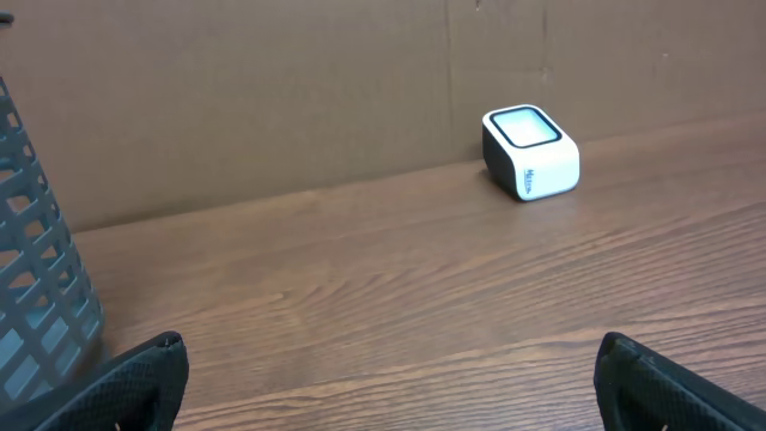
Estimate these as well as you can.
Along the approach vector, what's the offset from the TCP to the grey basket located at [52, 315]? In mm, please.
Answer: 150 mm.
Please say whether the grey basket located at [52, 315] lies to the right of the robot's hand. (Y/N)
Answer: N.
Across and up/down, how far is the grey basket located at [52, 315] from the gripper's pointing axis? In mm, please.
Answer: Left by 245 mm, then down by 117 mm.
